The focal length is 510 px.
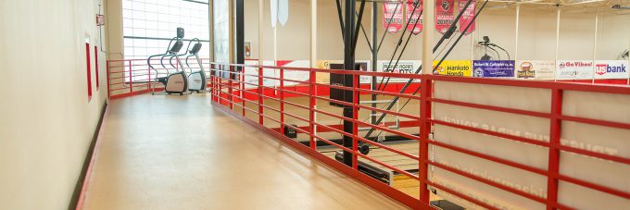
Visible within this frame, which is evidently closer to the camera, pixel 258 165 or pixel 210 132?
pixel 258 165

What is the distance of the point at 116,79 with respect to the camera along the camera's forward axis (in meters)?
14.3

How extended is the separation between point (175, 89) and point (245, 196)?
10922mm

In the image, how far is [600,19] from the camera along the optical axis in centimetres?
1839

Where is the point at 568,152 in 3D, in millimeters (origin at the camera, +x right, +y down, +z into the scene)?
(1285, 240, 2590)

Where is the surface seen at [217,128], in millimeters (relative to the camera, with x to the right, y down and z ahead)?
(-1517, 359, 7922)

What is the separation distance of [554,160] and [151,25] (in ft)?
46.1

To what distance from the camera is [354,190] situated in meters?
4.30

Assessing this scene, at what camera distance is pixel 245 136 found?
7.09 meters

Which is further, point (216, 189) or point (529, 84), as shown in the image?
point (216, 189)

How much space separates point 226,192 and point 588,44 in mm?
18144

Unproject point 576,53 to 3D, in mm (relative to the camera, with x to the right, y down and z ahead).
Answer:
(9453, -1874, 18438)

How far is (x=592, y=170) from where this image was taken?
2469 mm

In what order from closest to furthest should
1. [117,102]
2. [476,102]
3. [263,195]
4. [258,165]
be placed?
[476,102]
[263,195]
[258,165]
[117,102]

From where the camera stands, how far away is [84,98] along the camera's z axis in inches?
220

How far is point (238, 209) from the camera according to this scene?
374 cm

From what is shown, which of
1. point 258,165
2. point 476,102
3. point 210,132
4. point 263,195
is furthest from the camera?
point 210,132

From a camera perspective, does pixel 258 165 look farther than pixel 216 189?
Yes

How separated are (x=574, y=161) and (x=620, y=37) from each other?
1864cm

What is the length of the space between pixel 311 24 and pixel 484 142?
325 cm

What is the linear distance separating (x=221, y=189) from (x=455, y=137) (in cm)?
200

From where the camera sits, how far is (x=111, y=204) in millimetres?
3850

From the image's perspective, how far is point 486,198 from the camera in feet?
10.3
